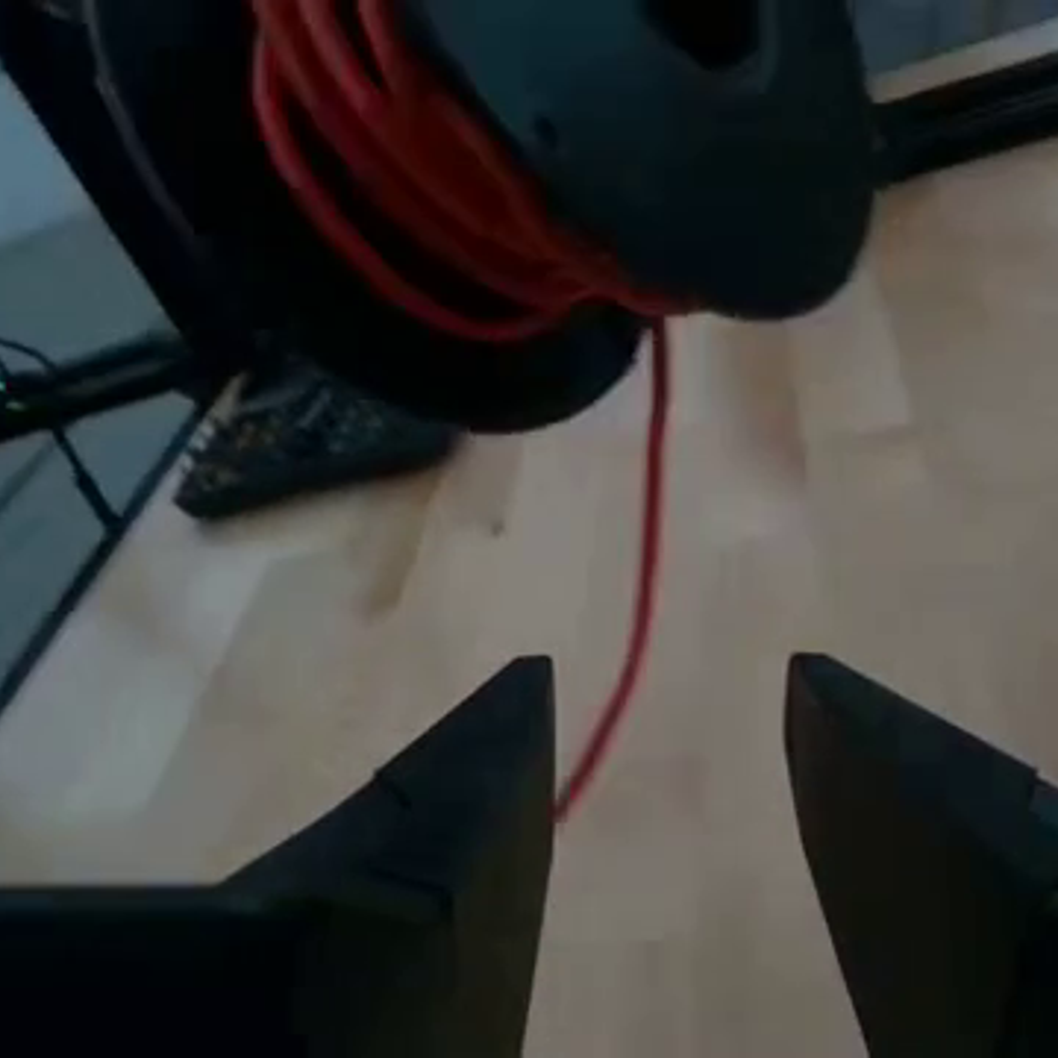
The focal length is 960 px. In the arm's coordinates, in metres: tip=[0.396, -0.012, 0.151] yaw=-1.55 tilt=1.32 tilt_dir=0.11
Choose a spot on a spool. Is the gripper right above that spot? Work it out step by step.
Spool: at (542, 148)
Spot straight below the gripper: (670, 695)
Error right in the picture ≈ 0.006 m (measured parallel to the ground, though from here the point appears left of the landing spot)
Error up in the picture ≈ -0.002 m
Picture right, in the arm's axes = (cos(yaw), sin(yaw)) = (cos(-1.55), sin(-1.55)) = (0.021, -1.000)
Picture up, in the arm's axes = (-sin(yaw), cos(yaw)) = (1.000, 0.021)
Move = error right * picture right + error up * picture up = 0.006 * (0.021, -1.000) + (-0.002) * (1.000, 0.021) = (-0.002, -0.006) m
Target = tip + move = (0.396, -0.012) + (-0.002, -0.006) = (0.394, -0.018) m
Distance to move = sqrt((-0.002)^2 + (-0.006)^2) = 0.006 m
Lined up (within 0.02 m)? 0.006 < 0.02, so yes
